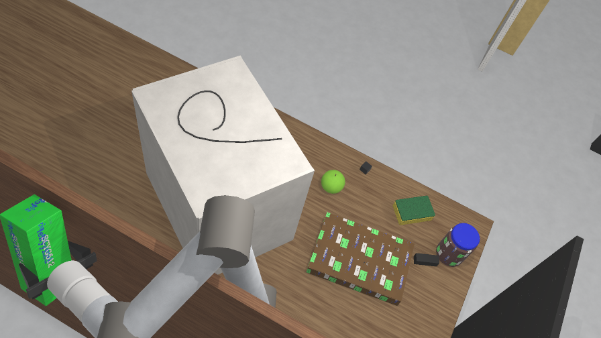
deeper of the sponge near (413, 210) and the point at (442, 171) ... point at (442, 171)
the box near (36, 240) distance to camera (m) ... 0.9
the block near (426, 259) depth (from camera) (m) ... 1.5
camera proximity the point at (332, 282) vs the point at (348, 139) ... point at (332, 282)
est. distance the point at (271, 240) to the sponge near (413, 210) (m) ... 0.4
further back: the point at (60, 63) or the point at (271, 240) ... point at (60, 63)
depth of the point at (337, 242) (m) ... 1.5
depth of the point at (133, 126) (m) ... 1.6
